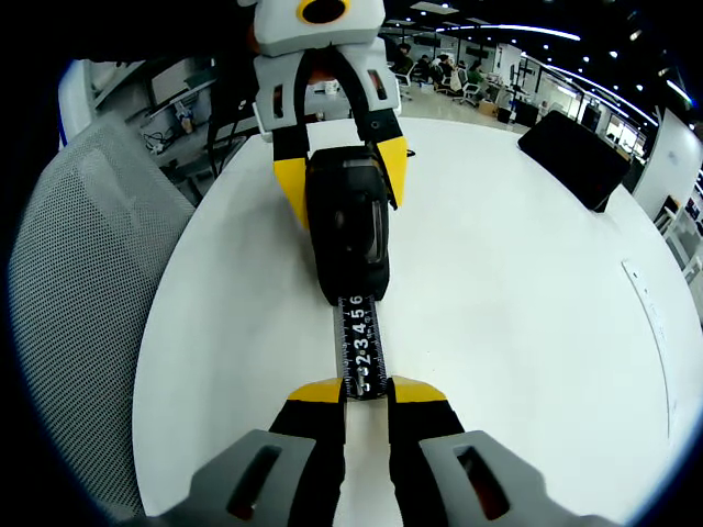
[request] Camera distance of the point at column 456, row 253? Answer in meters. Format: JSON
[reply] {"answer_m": 0.185}
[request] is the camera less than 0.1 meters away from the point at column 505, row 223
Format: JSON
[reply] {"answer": false}
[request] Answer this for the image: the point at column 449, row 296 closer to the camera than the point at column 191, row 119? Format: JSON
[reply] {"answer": true}
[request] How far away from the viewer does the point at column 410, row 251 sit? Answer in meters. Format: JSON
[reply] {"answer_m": 0.187}
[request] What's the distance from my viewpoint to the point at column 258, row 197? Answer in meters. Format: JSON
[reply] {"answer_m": 0.251}
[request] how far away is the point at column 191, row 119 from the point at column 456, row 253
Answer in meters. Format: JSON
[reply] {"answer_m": 1.425}
